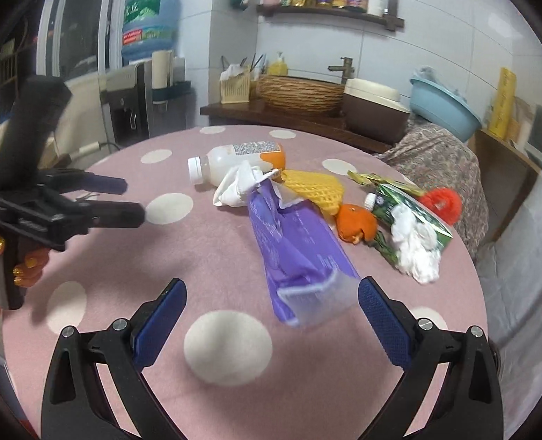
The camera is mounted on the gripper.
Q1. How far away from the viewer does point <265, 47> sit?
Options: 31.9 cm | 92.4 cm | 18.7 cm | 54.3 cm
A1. 92.4 cm

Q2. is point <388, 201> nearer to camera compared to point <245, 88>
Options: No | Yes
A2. Yes

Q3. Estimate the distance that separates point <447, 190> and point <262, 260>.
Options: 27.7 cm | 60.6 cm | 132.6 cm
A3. 27.7 cm

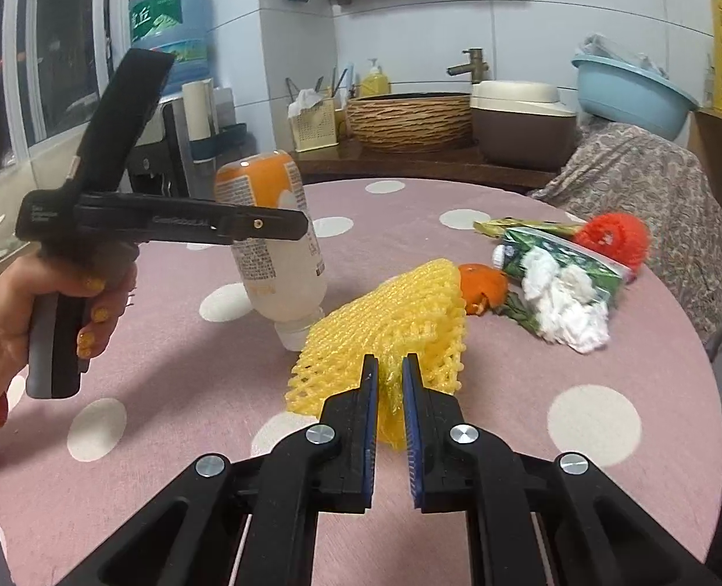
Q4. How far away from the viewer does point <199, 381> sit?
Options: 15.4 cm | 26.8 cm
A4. 26.8 cm

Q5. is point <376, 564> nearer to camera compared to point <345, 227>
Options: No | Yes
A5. Yes

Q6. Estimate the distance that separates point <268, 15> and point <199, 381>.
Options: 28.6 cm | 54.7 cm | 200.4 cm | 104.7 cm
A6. 104.7 cm

